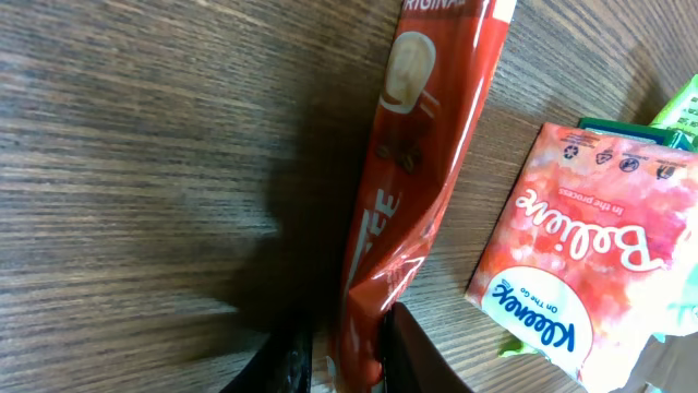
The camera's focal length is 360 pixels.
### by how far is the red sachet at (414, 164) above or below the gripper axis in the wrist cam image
Up by 46 millimeters.

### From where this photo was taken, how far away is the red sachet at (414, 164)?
Approximately 73 millimeters.

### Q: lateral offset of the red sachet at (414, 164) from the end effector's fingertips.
Right by 14 millimeters.

